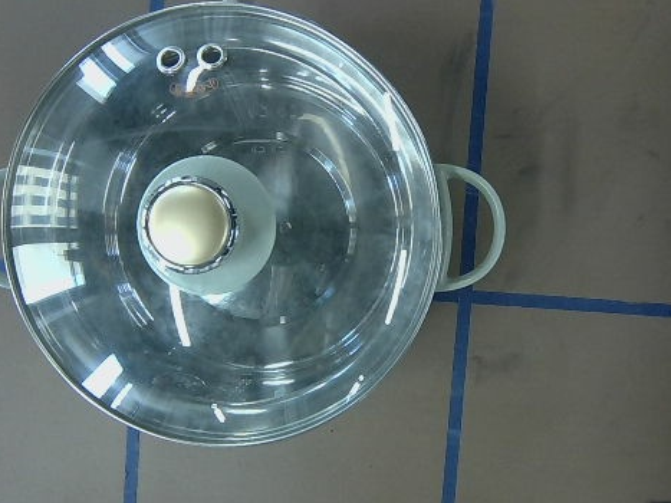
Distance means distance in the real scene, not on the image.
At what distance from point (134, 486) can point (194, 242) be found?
0.296 metres

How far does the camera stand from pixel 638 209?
0.471m

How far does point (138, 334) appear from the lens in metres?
0.431

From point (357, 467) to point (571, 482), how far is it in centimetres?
16.2

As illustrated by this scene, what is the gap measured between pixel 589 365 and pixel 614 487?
9.5cm

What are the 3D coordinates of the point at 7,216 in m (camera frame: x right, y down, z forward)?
(-0.179, -0.019, 0.381)

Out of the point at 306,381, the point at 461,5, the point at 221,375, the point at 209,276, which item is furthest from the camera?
the point at 461,5

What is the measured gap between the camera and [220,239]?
12.19 inches

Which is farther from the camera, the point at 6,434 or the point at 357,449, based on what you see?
the point at 6,434

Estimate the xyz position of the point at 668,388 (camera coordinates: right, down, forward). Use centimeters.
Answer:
(24.7, 10.2, 47.2)

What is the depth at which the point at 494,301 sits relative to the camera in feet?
1.593

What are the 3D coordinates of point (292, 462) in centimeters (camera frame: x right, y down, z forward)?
(-3.3, 16.1, 50.7)

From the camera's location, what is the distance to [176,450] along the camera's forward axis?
51.8 centimetres

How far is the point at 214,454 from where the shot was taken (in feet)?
1.687

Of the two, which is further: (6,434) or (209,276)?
(6,434)

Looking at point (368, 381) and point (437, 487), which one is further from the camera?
point (437, 487)

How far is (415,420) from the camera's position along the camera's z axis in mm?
495

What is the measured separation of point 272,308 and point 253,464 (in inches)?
5.36

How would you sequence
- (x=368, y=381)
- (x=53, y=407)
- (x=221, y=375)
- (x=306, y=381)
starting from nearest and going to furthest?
1. (x=368, y=381)
2. (x=306, y=381)
3. (x=221, y=375)
4. (x=53, y=407)

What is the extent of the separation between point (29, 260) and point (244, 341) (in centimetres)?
14.2

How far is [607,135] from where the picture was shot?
472mm

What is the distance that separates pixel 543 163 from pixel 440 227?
6.37 inches

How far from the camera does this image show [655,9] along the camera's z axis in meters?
0.466
